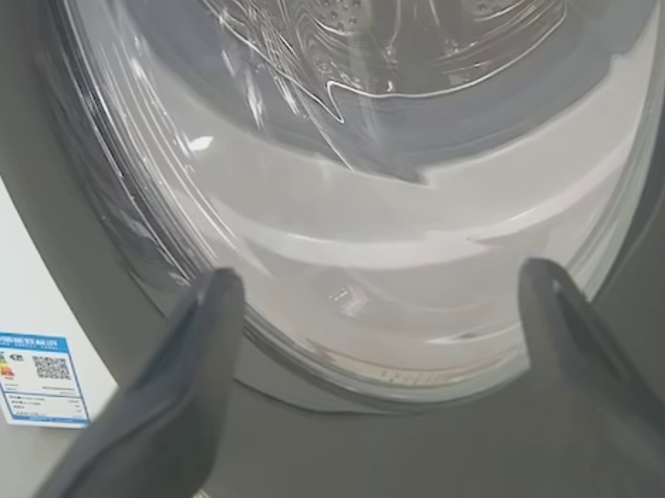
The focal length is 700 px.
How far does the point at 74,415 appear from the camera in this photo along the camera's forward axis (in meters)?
0.606

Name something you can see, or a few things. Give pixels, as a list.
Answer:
- washing machine door (374, 90)

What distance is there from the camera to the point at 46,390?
59.1 cm

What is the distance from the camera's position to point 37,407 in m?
0.607

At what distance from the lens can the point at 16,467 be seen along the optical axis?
2.027 feet
